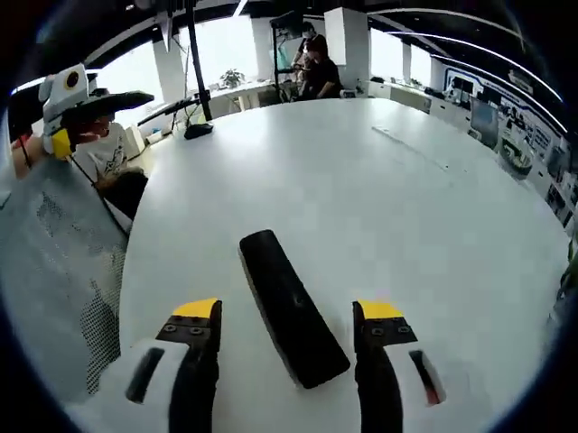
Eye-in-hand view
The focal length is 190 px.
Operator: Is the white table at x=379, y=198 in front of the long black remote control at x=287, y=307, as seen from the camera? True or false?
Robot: False
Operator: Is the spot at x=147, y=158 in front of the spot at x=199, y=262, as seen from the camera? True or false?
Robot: False
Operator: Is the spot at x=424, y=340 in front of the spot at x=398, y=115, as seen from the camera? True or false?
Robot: True
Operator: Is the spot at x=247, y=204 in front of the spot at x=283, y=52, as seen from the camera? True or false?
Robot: True
